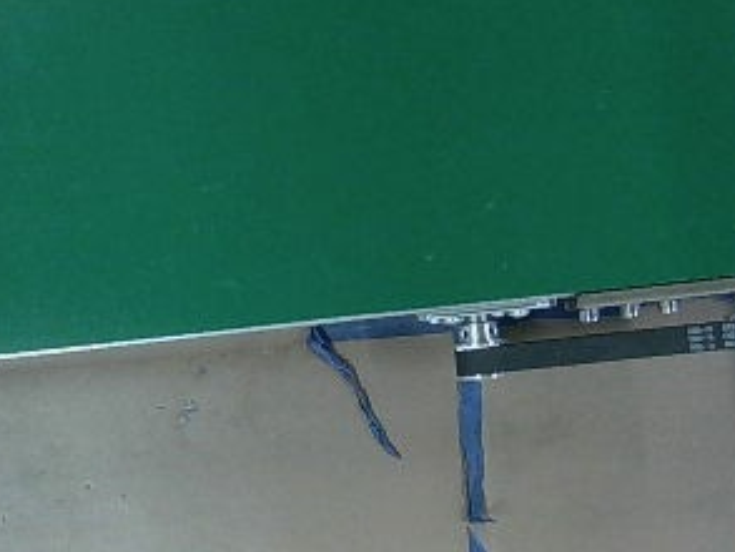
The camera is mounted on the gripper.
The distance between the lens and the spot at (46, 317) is 415 mm.
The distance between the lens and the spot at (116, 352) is 485 mm.
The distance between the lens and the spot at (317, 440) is 484 mm.
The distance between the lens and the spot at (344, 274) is 417 mm.
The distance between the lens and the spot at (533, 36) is 423 mm.
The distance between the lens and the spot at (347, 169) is 419 mm.
